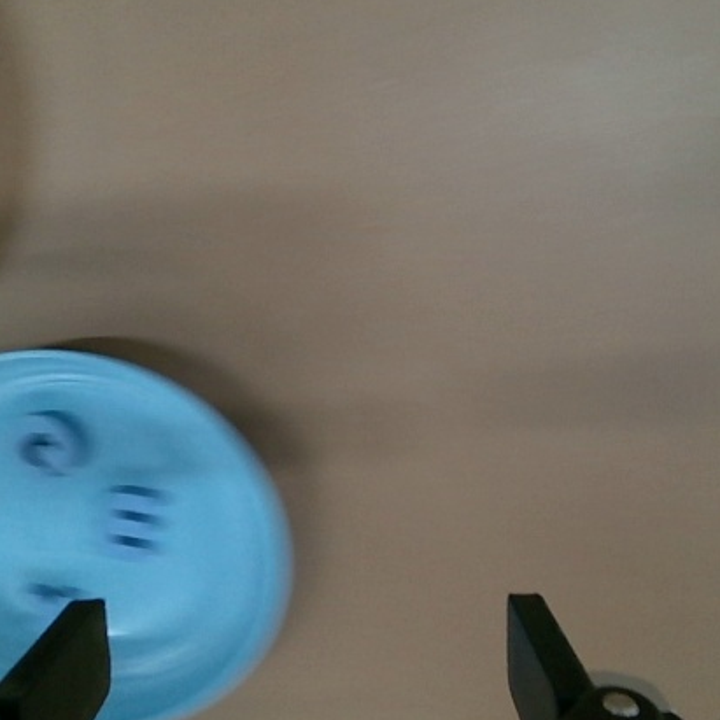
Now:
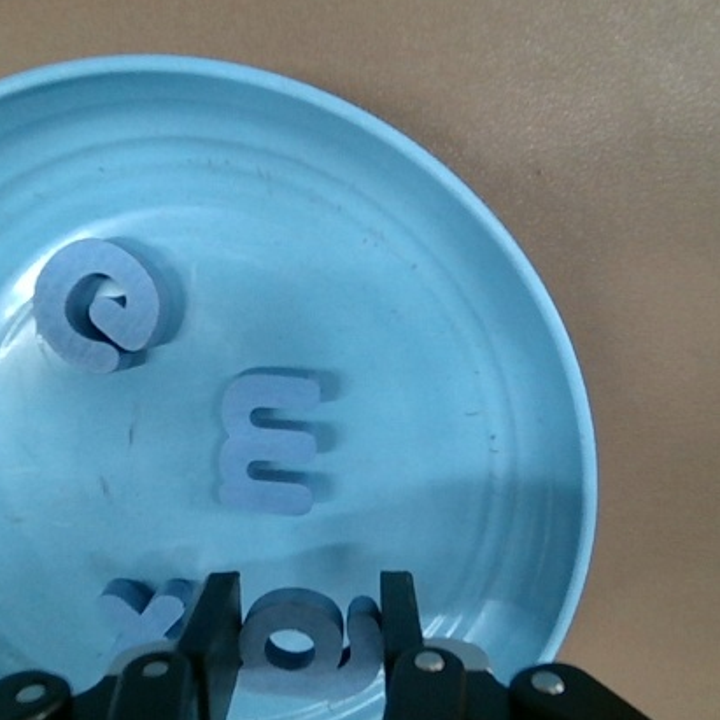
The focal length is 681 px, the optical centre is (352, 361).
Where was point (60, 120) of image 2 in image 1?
[30, 364]
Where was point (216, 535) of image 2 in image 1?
[96, 567]
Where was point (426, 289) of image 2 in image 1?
[216, 460]
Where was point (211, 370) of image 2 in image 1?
[100, 484]
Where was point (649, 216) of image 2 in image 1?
[338, 434]
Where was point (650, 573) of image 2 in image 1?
[331, 610]
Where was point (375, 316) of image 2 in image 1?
[190, 468]
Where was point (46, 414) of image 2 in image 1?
[7, 495]
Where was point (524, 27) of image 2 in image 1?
[280, 336]
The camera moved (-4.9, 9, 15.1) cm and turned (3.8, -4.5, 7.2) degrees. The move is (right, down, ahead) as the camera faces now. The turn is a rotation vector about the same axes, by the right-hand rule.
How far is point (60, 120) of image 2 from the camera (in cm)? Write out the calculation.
In image 1: (30, 364)
Lens distortion: small
Without the rotation = (30, 364) rotated by (-3.8, 4.5, -7.2) degrees = (97, 444)
Disparity in y = 444 − 120 = 324 px
Pixels from centre = 444 − 361 = 83 px
Depth = (focal length × move down − pixels from centre × move ahead) / disparity = (681 × 9 − 83 × 15.1) / 324 = (6129 − 1253.3) / 324 = 4875.7 / 324 = 15.0 cm
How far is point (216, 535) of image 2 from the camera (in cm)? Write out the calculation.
In image 1: (96, 567)
Lens distortion: small
Without the rotation = (96, 567) rotated by (-3.8, 4.5, -7.2) degrees = (180, 639)
Disparity in y = 639 − 535 = 104 px
Pixels from centre = 639 − 361 = 278 px
Depth = (focal length × move down − pixels from centre × move ahead) / disparity = (681 × 9 − 278 × 15.1) / 104 = (6129 − 4197.8) / 104 = 1931.2 / 104 = 18.6 cm
